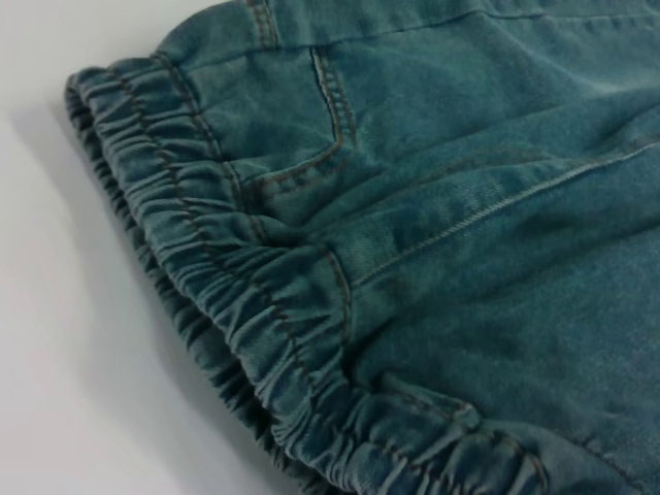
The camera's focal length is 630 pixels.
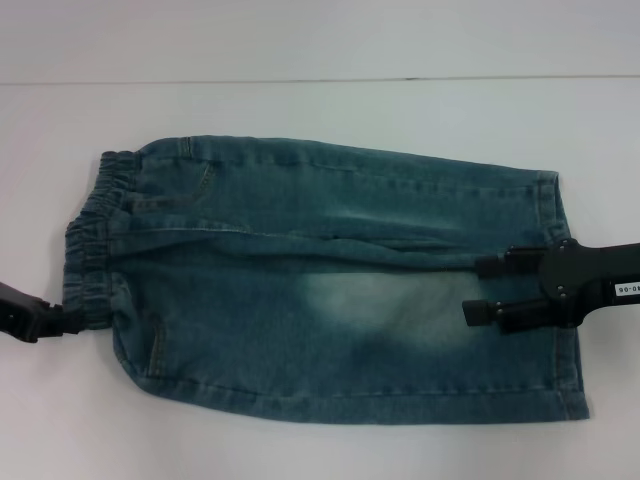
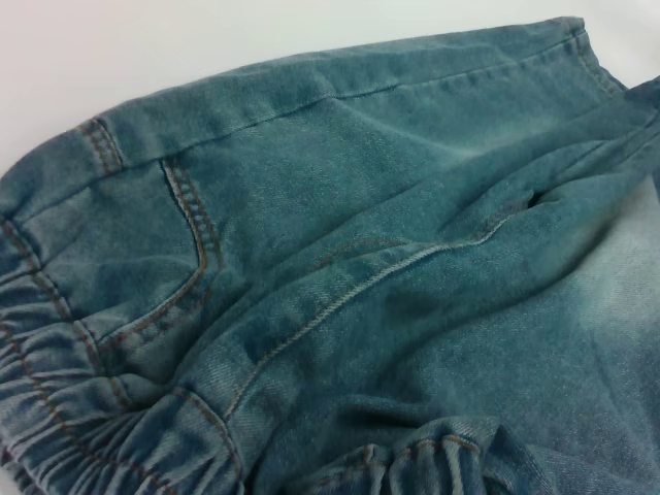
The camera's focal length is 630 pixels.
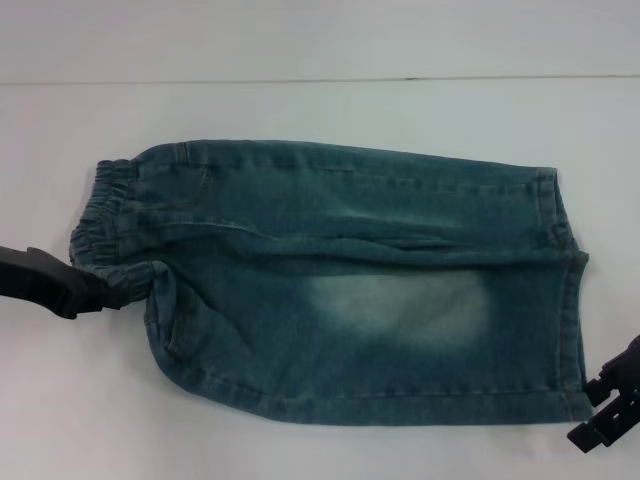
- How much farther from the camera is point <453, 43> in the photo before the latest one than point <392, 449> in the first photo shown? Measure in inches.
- 9.5 inches
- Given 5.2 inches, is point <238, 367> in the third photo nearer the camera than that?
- no
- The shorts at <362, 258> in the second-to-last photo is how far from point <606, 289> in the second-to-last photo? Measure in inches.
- 5.2 inches
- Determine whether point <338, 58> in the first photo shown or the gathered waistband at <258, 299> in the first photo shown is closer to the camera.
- the gathered waistband at <258, 299> in the first photo shown
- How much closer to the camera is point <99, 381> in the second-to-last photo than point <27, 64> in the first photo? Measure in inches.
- 1.3 inches
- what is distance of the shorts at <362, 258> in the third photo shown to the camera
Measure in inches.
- 10.6 inches
